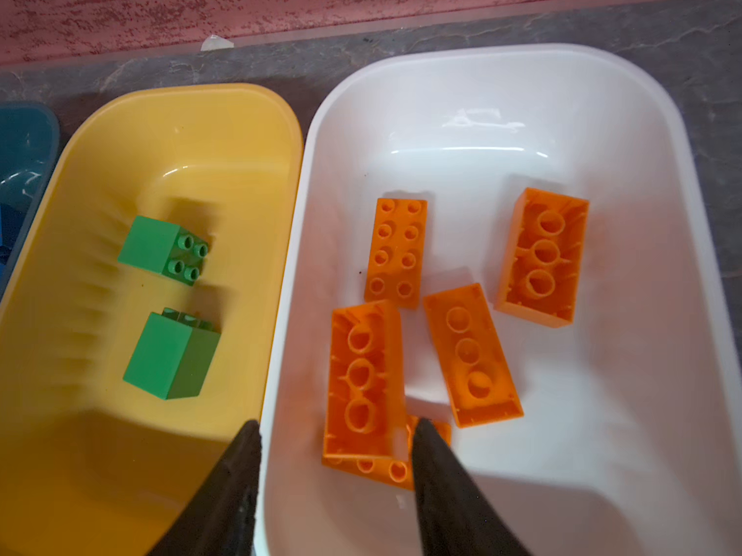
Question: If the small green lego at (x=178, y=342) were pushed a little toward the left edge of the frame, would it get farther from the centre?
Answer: Yes

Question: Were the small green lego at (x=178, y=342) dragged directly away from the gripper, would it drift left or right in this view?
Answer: Left

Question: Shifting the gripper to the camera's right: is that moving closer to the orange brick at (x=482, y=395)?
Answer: Yes

